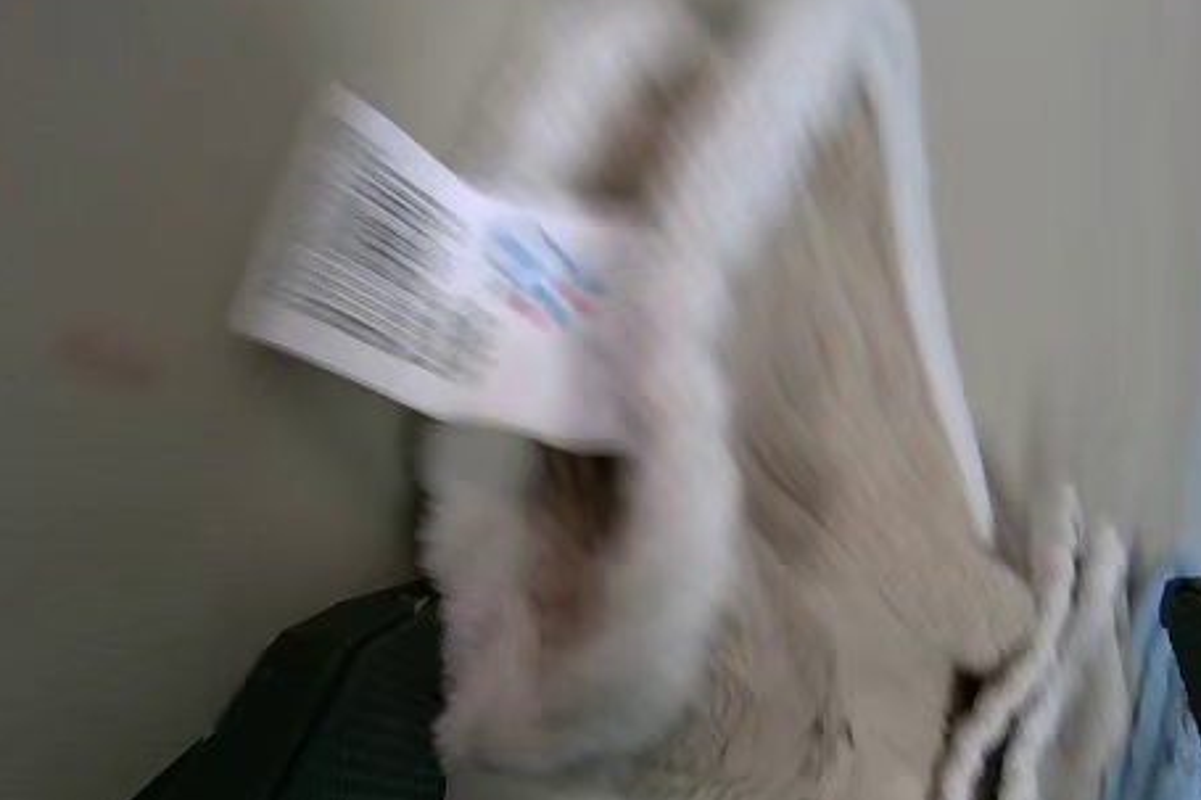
**From this photo, how wide is the white paper-like care label? I need it in centimetres. Number only.**
2.0

**The length of the white paper-like care label is what? I need it in centimetres. Number only.**
3.0

